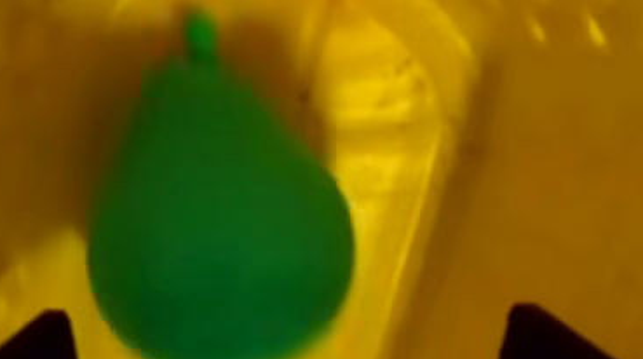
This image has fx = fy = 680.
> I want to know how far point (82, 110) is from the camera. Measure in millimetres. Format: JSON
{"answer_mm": 179}
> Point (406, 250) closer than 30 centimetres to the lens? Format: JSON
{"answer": true}
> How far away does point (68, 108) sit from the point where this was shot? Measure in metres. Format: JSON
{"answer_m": 0.175}
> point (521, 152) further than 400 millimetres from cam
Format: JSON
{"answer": false}
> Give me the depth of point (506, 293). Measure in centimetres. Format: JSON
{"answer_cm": 19.7}
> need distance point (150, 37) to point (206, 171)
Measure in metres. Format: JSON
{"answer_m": 0.058}
